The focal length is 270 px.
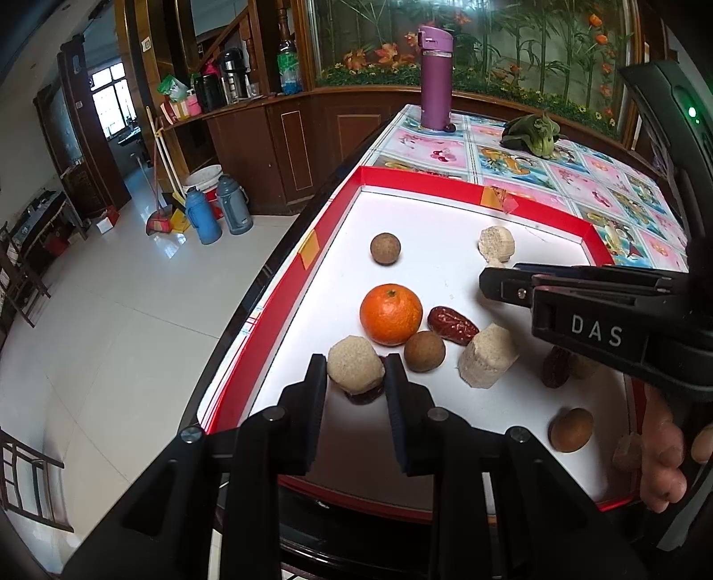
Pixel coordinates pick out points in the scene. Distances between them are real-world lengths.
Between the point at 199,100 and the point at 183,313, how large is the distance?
1.165m

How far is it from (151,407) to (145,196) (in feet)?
8.685

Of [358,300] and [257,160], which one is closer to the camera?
[358,300]

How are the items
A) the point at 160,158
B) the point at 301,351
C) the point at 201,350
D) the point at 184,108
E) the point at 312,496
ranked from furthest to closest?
the point at 160,158 > the point at 184,108 > the point at 201,350 > the point at 301,351 > the point at 312,496

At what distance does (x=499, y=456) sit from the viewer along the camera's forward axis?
0.061m

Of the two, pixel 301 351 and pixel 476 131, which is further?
pixel 476 131

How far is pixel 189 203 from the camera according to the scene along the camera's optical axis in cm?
128.6

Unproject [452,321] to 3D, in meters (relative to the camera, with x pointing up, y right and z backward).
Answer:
(-0.015, 0.056, -0.146)

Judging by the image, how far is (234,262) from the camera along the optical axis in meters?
1.359

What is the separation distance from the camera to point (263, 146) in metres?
1.258

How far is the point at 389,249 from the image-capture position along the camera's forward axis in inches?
7.29

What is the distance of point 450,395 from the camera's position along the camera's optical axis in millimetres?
133

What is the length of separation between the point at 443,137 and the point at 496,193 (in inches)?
11.14

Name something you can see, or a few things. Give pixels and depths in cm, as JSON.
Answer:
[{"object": "round beige chunk", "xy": [355, 366], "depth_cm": 11.4}, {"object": "green leafy vegetable", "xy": [533, 136], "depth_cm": 36.0}, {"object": "purple flask", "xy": [437, 96], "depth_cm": 40.7}]

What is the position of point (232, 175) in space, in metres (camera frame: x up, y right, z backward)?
(0.719, -0.735, -1.441)

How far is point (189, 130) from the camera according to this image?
55.23 inches

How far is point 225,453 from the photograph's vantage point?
0.065m

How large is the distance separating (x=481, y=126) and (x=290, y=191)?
1226mm
